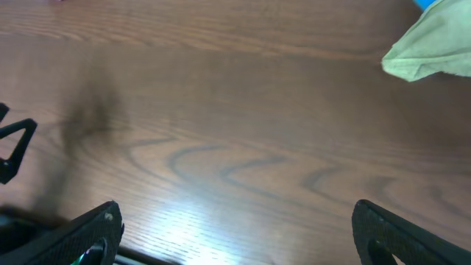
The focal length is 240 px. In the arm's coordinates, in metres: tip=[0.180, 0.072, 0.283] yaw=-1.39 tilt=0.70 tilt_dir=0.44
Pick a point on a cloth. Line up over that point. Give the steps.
Cloth: at (430, 51)
Spot straight below the gripper: (272, 199)
Gap right in the picture ≈ 0.230 m
Gap up in the picture ≈ 0.206 m
Picture right, in the arm's axes = (cos(yaw), sin(yaw)) = (cos(-1.39), sin(-1.39)) = (0.180, -0.984)
Picture up, in the arm's axes = (-sin(yaw), cos(yaw)) = (0.984, 0.180)
Move = gap right · picture right + gap up · picture up = 0.230 · (0.180, -0.984) + 0.206 · (0.984, 0.180) = (0.244, -0.189) m
Goal = tip + move = (0.180, 0.072) + (0.244, -0.189) = (0.424, -0.117) m
Distance to move = √(0.244² + (-0.189)²) = 0.309 m
Lined up before moving (within 0.02 m)? 0.309 ≥ 0.02, so no
